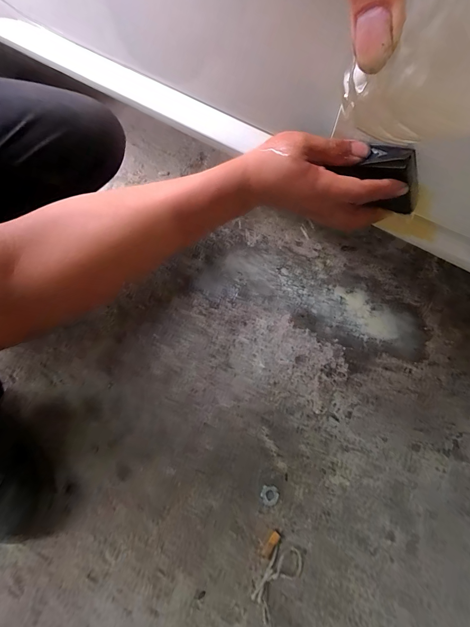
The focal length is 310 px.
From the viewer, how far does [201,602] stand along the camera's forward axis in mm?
491

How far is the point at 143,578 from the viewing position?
50.8 cm

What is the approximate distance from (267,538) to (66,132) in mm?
623

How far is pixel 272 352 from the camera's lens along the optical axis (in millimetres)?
569

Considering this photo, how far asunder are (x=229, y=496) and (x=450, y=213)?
0.483m

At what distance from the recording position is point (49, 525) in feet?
1.724

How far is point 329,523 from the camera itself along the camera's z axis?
499 mm

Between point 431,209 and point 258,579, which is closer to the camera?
point 431,209

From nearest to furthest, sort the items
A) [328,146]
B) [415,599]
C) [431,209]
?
1. [328,146]
2. [431,209]
3. [415,599]

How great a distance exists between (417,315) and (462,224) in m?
0.335

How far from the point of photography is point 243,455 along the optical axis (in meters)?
0.530

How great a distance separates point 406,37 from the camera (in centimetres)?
7.5

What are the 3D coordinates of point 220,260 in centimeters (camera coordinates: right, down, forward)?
(-2.7, -12.1, 63.9)

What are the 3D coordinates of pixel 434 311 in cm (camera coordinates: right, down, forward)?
(39.7, -0.9, 57.7)

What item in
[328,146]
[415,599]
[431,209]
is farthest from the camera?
[415,599]

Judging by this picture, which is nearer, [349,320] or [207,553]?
[207,553]

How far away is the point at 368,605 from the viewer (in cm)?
46.9

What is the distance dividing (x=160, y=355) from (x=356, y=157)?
46.2cm

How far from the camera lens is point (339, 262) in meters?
0.619

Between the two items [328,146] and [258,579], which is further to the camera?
[258,579]

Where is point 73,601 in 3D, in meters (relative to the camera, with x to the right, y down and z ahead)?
(-0.194, 0.344, 0.507)

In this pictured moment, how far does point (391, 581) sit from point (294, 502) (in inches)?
5.92

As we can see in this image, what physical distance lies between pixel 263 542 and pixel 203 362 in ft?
0.846
